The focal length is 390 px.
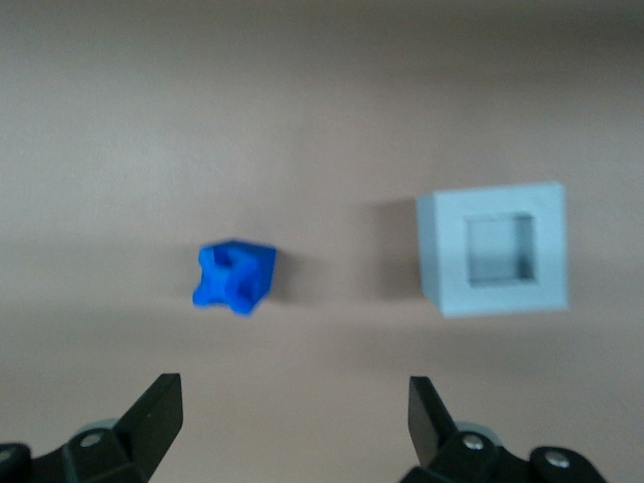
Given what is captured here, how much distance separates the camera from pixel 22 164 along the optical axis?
369mm

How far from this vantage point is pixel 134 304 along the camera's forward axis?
0.375 meters

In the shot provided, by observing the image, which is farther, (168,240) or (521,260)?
(168,240)

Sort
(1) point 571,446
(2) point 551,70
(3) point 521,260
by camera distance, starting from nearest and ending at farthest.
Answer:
(3) point 521,260 → (2) point 551,70 → (1) point 571,446

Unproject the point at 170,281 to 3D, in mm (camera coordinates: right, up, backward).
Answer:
(-150, -38, -372)

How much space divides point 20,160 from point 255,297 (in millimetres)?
274

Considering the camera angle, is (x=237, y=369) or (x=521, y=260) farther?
(x=237, y=369)

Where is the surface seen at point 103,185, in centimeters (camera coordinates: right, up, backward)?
(-21.3, 5.4, -36.8)

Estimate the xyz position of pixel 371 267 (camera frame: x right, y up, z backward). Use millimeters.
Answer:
(42, -23, -365)

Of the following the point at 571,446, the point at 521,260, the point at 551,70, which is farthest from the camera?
the point at 571,446

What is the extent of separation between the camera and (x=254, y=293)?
0.996 ft

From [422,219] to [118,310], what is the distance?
302 millimetres

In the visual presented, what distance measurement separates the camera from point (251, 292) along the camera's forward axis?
299 mm

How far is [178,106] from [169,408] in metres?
0.306

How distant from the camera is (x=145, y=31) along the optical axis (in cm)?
35.5

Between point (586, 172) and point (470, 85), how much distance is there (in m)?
0.133

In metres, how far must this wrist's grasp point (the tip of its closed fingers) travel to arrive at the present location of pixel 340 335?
0.220

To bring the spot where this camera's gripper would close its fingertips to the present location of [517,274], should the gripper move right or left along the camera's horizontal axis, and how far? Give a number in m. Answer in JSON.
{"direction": "right", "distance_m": 0.155}

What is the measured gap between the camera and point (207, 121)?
35.9 cm

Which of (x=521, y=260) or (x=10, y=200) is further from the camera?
(x=10, y=200)

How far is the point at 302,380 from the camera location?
37.5cm

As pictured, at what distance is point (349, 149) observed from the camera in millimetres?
357

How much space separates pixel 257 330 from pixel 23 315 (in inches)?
9.19

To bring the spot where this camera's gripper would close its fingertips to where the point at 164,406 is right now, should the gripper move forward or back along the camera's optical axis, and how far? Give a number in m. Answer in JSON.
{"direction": "back", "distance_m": 0.030}

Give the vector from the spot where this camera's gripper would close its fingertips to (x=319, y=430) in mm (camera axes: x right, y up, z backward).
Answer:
(3, -131, -223)

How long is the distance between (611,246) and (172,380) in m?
0.389

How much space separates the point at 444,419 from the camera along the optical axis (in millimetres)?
108
